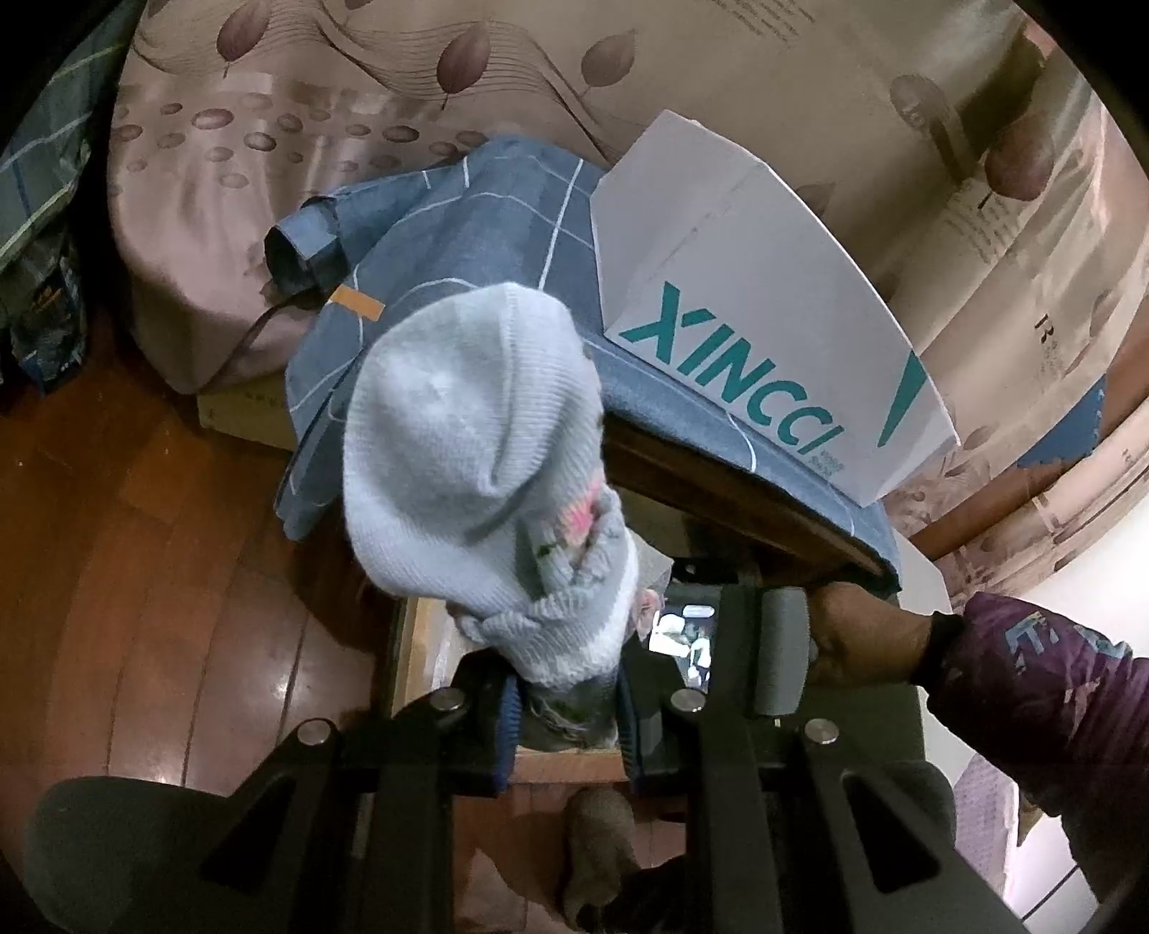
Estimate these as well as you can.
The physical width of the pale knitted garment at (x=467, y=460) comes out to 5.3 cm.
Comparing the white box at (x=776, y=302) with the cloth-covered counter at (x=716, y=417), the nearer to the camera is the white box.
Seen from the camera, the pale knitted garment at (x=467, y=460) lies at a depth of 7.2 cm.
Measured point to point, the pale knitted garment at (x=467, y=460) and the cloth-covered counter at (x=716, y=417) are 18.2 cm apart.
